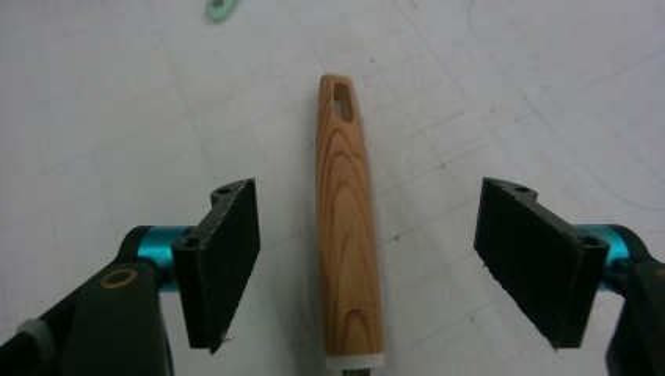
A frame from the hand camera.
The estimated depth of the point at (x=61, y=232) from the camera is 147 mm.
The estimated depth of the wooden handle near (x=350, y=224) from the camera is 125 mm.
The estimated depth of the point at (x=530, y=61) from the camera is 173 mm.
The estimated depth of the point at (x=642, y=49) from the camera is 174 mm.
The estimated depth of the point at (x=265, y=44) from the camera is 180 mm.
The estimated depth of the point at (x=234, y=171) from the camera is 155 mm.
